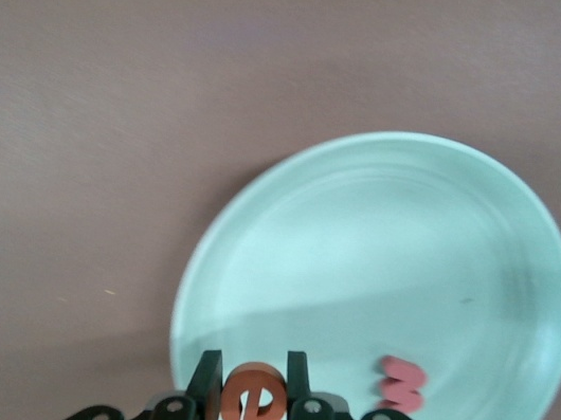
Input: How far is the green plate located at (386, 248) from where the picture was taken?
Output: approx. 208 millimetres
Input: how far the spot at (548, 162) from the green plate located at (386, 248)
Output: approx. 99 millimetres
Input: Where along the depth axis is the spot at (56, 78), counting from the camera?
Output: approx. 187 millimetres
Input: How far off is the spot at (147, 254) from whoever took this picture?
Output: approx. 202 millimetres
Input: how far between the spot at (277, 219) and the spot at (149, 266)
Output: approx. 68 millimetres
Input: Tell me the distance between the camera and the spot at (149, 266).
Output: approx. 203 millimetres
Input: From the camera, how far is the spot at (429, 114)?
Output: approx. 206 millimetres
